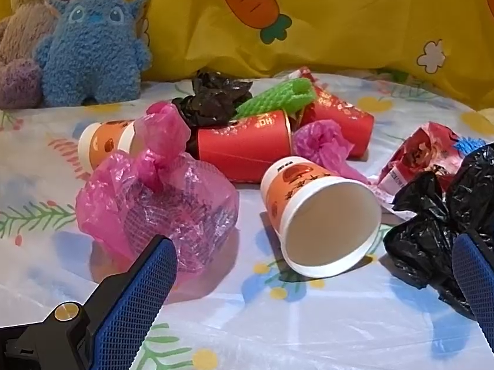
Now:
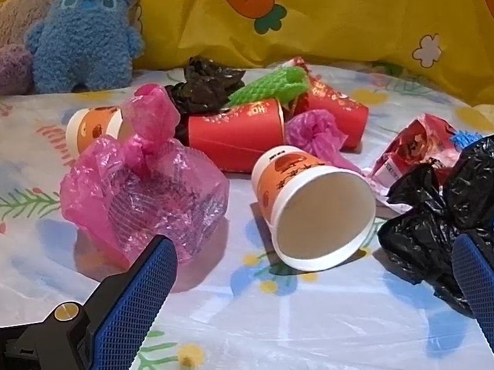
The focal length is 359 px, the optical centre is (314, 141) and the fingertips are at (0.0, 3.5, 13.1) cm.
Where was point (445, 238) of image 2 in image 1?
[448, 243]
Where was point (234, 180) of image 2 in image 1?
[244, 190]
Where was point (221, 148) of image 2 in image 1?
[230, 160]
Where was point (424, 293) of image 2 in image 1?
[429, 297]
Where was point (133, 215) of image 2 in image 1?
[147, 227]
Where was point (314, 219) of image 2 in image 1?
[322, 228]
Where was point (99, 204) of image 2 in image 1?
[114, 218]
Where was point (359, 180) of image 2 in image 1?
[364, 190]
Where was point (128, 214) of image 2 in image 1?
[143, 226]
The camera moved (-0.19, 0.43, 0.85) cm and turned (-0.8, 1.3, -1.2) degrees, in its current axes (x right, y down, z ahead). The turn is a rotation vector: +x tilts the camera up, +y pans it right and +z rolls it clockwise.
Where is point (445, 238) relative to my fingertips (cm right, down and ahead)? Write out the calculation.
Same point in image 1: (448, 243)
Lens distortion: too large to triangulate
Estimated depth ≈ 21.6 cm
Right of the camera ≈ 8.5 cm
Down from the camera ≈ 6.3 cm
Offset = (right, down, depth) - fingertips = (8.5, 6.3, 21.6) - (0.0, 3.5, 13.1) = (8.5, 2.8, 8.5) cm
Between the fingers? no
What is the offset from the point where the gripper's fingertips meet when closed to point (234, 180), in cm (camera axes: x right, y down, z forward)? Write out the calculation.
Same point in image 1: (244, 190)
Lens distortion: small
Without the rotation = (244, 190) rotated by (0.8, -1.3, 1.2) degrees = (235, 184)
Parallax in y = 184 - 180 = 4 px, too small to triangulate
Estimated depth ≈ 31.8 cm
Right of the camera = (x - centre x) × depth / focal length = (234 - 314) × 31.8 / 359 = -7.1 cm
Down from the camera = (y - centre y) × depth / focal length = (180 - 141) × 31.8 / 359 = 3.5 cm
Offset = (right, down, depth) - fingertips = (-7.1, 3.5, 31.8) - (0.0, 3.5, 13.1) = (-7.1, 0.0, 18.7) cm
Between the fingers? no
